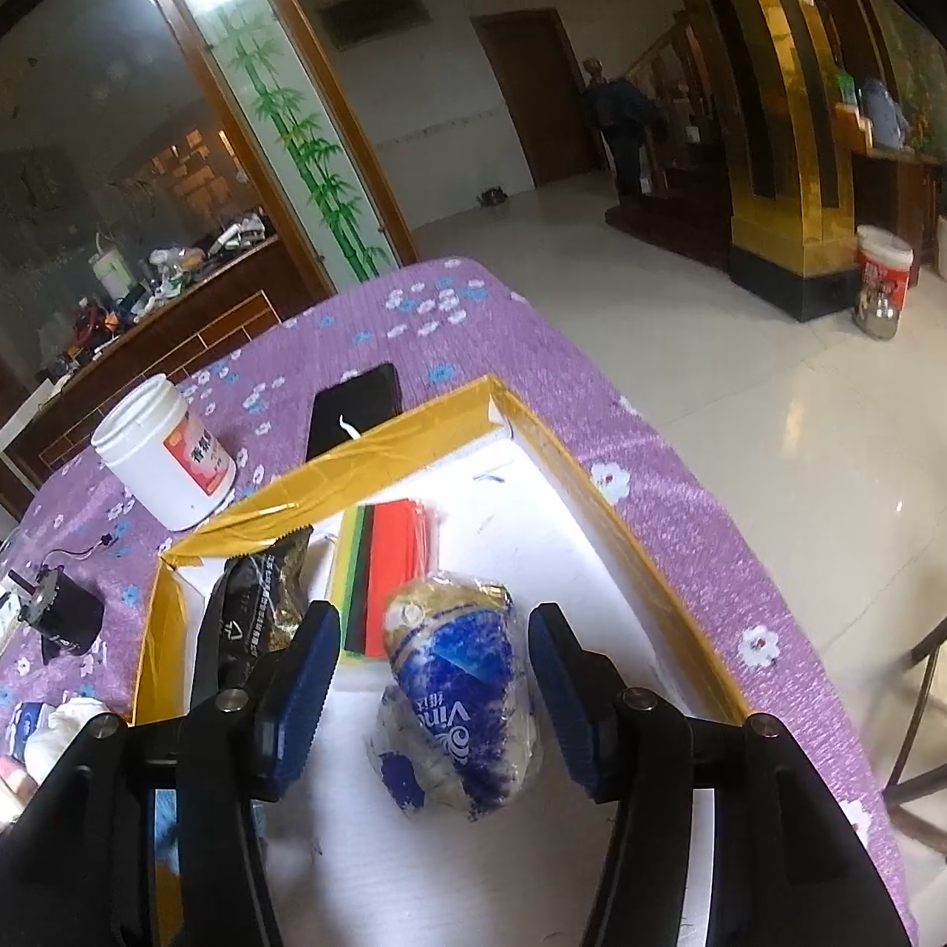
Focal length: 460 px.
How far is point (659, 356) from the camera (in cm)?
144.9
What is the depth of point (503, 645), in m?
0.141
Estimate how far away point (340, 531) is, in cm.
22.8
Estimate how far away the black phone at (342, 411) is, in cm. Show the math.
Physical span ~ 8.0 cm
Edges: (310, 428), (399, 382)
Span in the image = sqrt((399 - 310)**2 + (428 - 382)**2) = 100 px
Distance = focal length * physical span / span in the image = 460 * 8.0 / 100 = 36.8 cm
